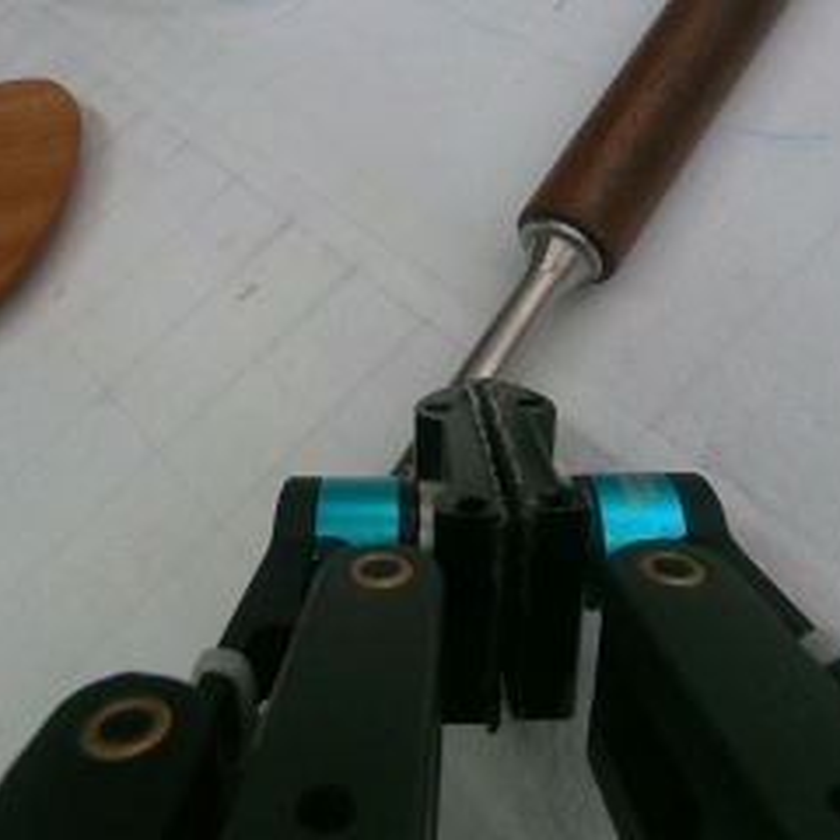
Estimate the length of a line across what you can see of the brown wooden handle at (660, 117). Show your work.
True size: about 1.6 cm
Opposite edges: (611, 85), (695, 141)
Size in pixels = sqrt((695 - 611)^2 + (141 - 85)^2) = 101 px
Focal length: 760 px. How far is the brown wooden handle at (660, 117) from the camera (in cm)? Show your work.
Depth = focal length * true size / size in pixels = 760 * 1.6 / 101 = 12.0 cm
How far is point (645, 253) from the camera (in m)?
0.121
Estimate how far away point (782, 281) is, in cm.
11.3
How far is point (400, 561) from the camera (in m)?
0.068
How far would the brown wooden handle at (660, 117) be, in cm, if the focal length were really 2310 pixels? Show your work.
Depth = focal length * true size / size in pixels = 2310 * 1.6 / 101 = 36.6 cm
